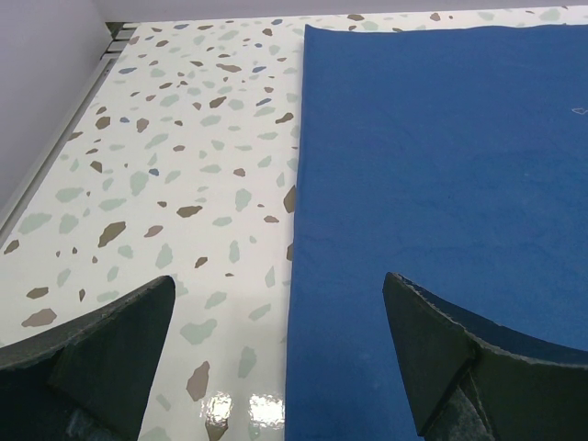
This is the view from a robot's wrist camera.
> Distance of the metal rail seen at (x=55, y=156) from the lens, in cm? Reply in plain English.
The distance from the camera to the metal rail seen at (x=55, y=156) is 33.9 centimeters.
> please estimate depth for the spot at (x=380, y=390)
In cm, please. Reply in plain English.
The spot at (x=380, y=390) sits 18.8 centimeters from the camera.
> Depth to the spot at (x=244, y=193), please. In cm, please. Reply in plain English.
Measured from the camera, the spot at (x=244, y=193) is 27.9 centimeters away.
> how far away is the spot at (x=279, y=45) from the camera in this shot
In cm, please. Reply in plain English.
The estimated depth of the spot at (x=279, y=45) from the camera is 40.6 centimeters.
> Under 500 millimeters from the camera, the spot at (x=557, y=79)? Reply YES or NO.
YES
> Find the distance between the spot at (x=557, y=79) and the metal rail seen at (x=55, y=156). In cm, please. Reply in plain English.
A straight line from the spot at (x=557, y=79) to the metal rail seen at (x=55, y=156) would be 47.9 centimeters long.
